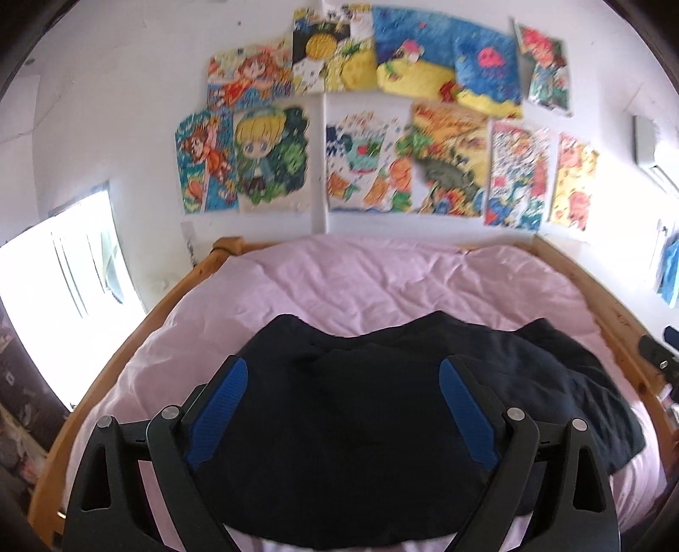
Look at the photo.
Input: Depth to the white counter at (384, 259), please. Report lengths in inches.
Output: This image doesn't seem to have a white counter in it.
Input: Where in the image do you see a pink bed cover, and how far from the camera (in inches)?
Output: (382, 280), 23.9in
